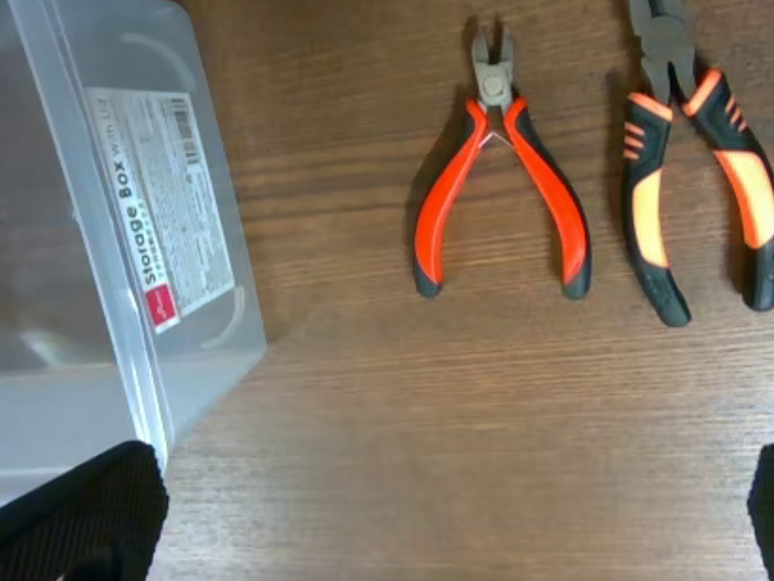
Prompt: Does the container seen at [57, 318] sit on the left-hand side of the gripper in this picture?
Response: Yes

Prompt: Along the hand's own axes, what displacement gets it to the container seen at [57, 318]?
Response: 20.5 cm left, 9.1 cm down and 19.6 cm forward

